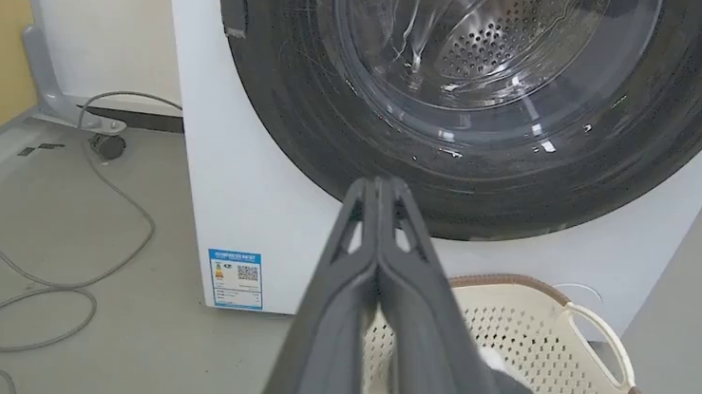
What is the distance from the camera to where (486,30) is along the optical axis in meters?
0.476

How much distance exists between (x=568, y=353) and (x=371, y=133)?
14.45 inches

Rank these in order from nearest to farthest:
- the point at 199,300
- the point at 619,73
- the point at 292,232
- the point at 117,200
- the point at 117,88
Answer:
the point at 619,73, the point at 292,232, the point at 199,300, the point at 117,200, the point at 117,88

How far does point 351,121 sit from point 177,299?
1.440 feet

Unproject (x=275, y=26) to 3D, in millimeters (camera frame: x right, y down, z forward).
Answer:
(-69, -155, 418)

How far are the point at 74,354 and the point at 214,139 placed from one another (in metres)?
0.376

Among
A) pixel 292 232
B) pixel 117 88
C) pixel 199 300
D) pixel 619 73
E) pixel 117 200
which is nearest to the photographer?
pixel 619 73

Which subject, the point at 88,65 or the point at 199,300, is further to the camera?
the point at 88,65

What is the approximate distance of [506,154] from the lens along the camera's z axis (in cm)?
50.0

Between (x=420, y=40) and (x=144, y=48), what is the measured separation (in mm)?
785

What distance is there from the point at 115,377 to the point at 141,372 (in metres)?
0.031

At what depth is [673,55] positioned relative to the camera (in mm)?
398

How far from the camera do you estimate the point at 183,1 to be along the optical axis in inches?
17.23

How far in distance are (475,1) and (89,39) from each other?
926 mm

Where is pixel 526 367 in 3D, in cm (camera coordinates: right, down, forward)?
(23.5, 23.0, 62.1)

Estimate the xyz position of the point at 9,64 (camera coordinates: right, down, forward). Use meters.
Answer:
(-0.683, -0.266, 0.949)

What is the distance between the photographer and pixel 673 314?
0.774 metres

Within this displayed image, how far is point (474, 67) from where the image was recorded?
0.498 m

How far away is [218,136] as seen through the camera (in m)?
0.523

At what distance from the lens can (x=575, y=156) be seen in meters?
0.472

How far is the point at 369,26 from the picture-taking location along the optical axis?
18.58 inches

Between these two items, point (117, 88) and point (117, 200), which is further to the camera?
point (117, 88)

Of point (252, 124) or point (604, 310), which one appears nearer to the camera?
point (252, 124)
